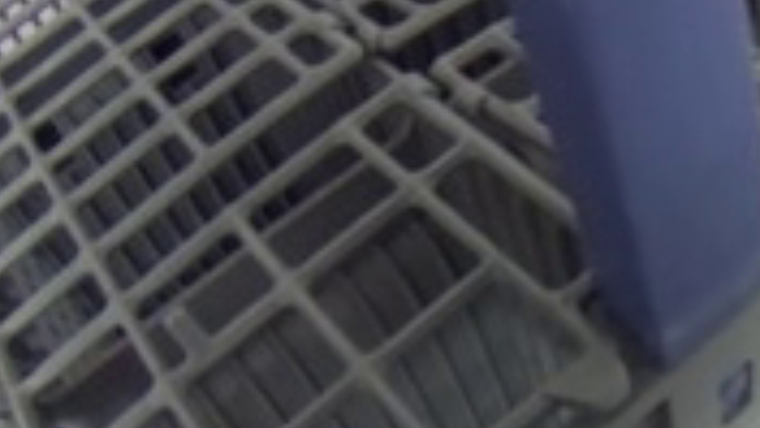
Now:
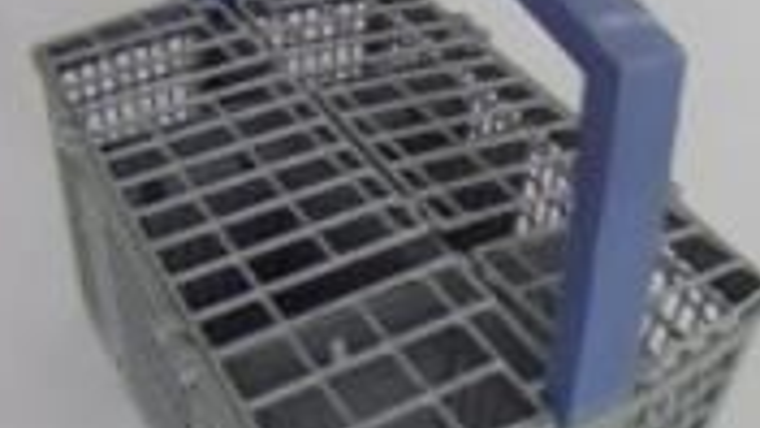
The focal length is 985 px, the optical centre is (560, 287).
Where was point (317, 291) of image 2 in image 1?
[176, 223]
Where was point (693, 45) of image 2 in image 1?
out of view
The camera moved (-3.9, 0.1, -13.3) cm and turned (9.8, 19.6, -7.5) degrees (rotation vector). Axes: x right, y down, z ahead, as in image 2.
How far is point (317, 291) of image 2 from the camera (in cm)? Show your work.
Same point in image 1: (176, 223)
Lens distortion: too large to triangulate
Depth by eye ≈ 24.0 cm
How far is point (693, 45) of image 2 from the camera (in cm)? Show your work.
Same point in image 1: out of view, so can't triangulate
Depth by eye ≈ 63.4 cm
